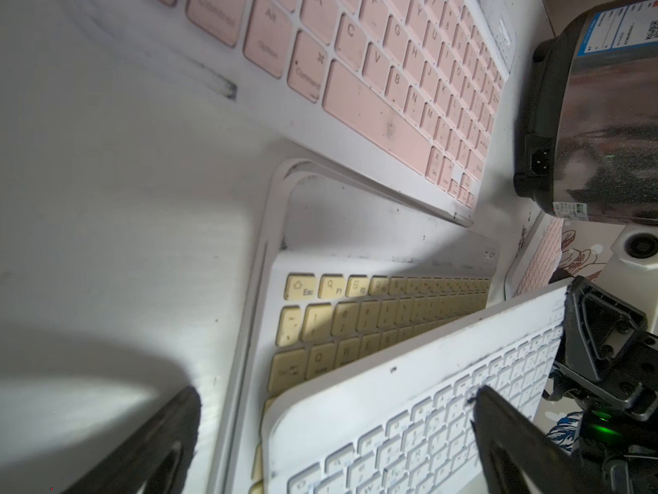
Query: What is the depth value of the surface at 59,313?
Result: Estimated at 6.8cm.
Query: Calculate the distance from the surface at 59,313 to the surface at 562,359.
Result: roughly 31.3cm
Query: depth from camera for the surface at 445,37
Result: I'd estimate 14.8cm.
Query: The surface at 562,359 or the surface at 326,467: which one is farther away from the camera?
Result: My answer is the surface at 562,359.
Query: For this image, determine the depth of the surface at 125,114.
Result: Maybe 6.8cm.
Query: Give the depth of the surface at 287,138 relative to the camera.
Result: Roughly 9.8cm.
